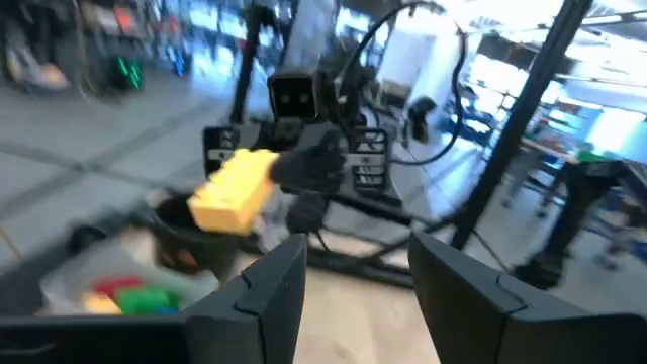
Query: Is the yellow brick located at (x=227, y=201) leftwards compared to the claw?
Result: Yep
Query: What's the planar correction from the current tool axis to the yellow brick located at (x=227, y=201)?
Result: Left 0.070 metres / down 0.022 metres.
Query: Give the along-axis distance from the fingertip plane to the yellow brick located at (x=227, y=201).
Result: Roughly 0.088 metres.
